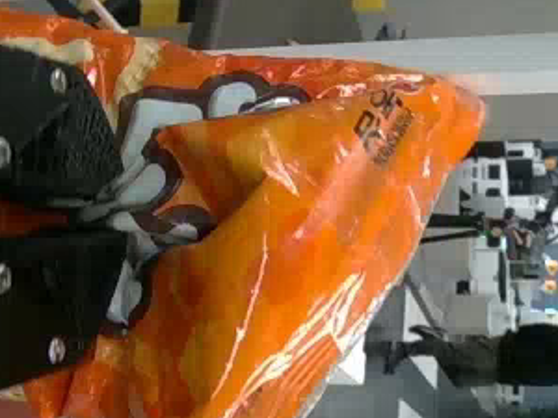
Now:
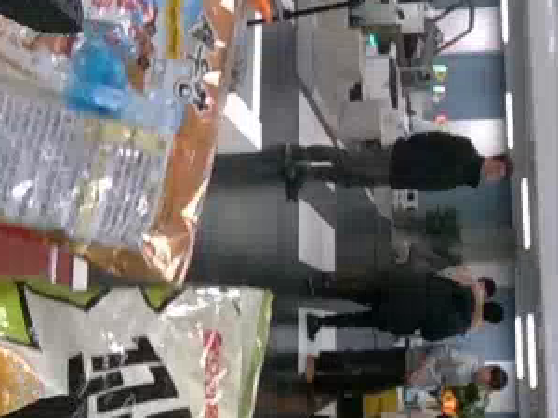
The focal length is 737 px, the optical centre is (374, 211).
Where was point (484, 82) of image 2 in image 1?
out of view
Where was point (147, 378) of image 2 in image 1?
out of view
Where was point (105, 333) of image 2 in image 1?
out of view
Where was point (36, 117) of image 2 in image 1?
out of view
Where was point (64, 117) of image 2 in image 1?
out of view
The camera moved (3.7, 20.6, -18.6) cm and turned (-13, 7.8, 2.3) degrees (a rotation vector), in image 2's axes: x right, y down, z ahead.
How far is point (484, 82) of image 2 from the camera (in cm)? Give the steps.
Match in image 1: out of view, so can't triangulate
Depth ≈ 649.9 cm
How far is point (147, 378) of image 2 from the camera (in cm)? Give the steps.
Match in image 1: out of view, so can't triangulate
Depth ≈ 32.9 cm
